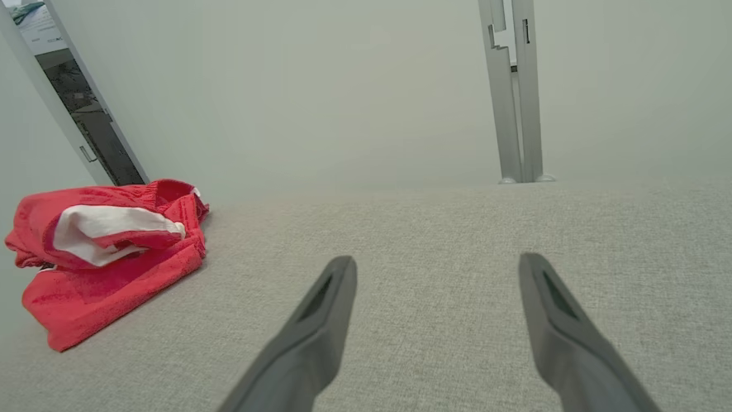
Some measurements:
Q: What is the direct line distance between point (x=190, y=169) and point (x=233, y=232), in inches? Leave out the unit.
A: 26.2
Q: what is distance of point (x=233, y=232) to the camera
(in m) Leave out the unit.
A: 0.512
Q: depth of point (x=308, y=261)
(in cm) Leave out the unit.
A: 38.6
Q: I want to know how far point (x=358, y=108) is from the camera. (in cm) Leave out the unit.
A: 80.6
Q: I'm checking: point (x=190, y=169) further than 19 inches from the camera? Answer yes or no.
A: Yes.
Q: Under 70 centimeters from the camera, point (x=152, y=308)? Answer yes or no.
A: Yes.
